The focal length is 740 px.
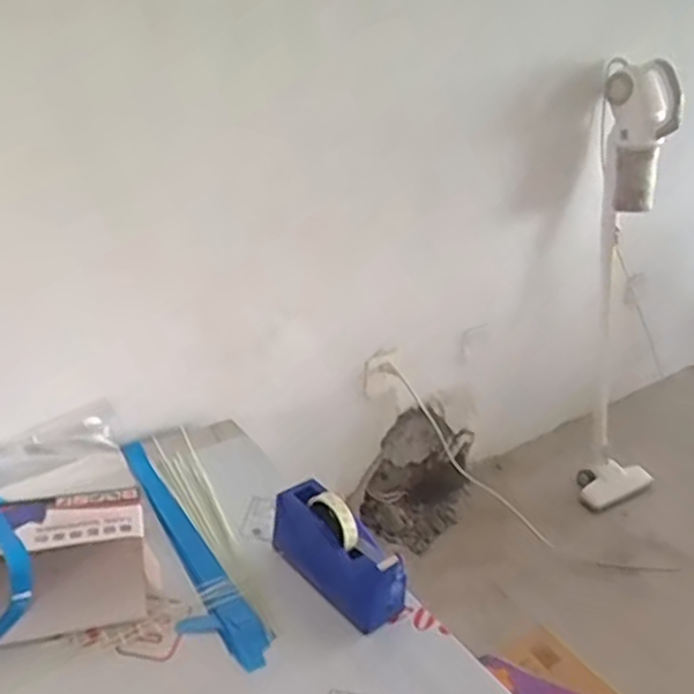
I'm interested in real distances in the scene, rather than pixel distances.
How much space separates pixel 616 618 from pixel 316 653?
2.873 feet

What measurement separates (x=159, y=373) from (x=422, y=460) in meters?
0.74

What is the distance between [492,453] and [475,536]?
35.8cm

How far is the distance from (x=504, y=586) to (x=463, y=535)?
14.7cm

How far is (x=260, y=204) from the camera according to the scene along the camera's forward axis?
4.102 feet

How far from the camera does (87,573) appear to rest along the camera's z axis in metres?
0.96

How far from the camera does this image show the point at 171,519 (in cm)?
106.5

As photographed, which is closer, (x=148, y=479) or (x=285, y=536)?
(x=285, y=536)

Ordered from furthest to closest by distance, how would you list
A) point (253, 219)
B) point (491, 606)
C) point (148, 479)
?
1. point (491, 606)
2. point (253, 219)
3. point (148, 479)

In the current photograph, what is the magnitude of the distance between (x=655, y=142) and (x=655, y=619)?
100.2 centimetres

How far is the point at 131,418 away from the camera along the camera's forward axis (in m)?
1.27

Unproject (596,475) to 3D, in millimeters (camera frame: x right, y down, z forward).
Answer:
(636, 327, 1859)

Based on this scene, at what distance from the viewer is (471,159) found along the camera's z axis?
1.80m

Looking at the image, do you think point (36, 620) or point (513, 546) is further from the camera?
point (513, 546)

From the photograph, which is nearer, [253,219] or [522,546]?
[253,219]

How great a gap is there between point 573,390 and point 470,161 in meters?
0.66

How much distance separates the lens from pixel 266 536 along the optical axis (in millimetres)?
1049

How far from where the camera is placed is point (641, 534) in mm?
1743

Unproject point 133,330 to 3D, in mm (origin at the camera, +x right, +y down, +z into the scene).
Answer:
(-354, -27, 1246)

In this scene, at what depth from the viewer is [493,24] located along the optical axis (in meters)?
1.60

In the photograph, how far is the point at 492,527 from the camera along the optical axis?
1654 mm

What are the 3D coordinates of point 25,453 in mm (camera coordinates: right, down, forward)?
(-476, 158, 1124)

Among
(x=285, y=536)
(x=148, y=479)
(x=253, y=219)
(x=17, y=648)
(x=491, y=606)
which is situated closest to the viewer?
(x=17, y=648)
